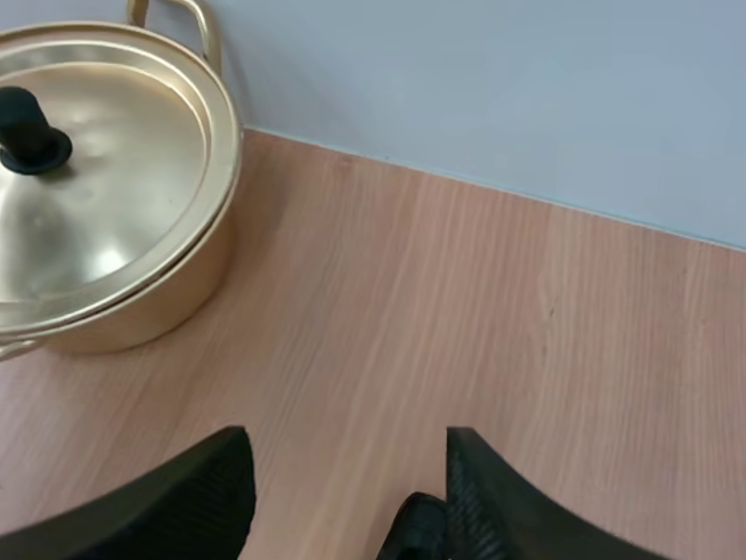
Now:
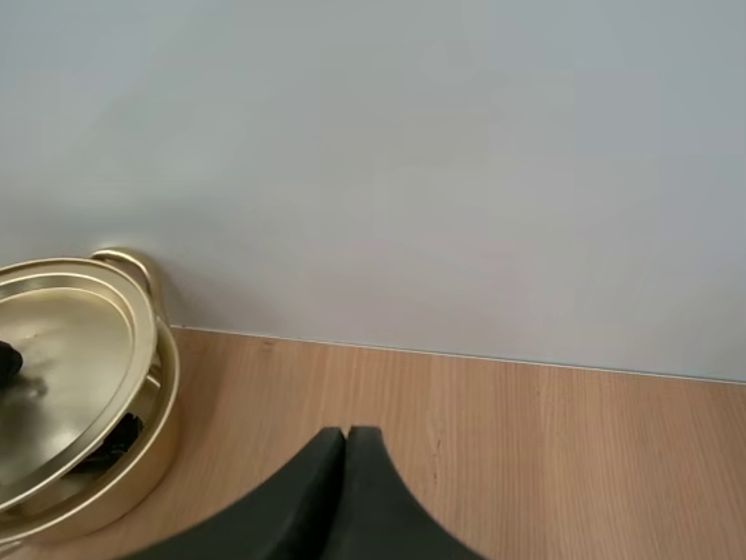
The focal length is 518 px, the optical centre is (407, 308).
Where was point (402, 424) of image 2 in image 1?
[507, 283]
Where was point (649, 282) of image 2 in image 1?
out of view
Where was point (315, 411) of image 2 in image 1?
[401, 250]
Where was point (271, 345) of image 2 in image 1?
[351, 163]
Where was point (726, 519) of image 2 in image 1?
out of view
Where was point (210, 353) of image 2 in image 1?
[273, 161]
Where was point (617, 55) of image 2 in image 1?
out of view
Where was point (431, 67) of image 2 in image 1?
out of view
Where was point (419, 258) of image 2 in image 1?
[593, 46]
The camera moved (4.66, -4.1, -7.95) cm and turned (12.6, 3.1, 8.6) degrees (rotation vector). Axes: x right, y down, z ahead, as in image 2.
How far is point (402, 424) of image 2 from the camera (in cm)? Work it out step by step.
Match in image 1: (507, 283)
Lens distortion: small
Without the rotation = (507, 283) rotated by (-12.6, -3.1, -8.6) degrees = (483, 384)
Shift in x = 483 − 402 = 81 px
Pixels from centre = 483 − 407 = 76 px
Depth = (focal length × move right − pixels from centre × move ahead) / shift = (518 × 4.66 − 76 × (-7.95)) / 81 = (2413.88 − (-604.2)) / 81 = 3018.08 / 81 = 37.3 cm
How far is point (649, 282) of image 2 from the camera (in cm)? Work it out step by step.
Match in image 1: out of view, so can't triangulate
Depth ≈ 32.1 cm
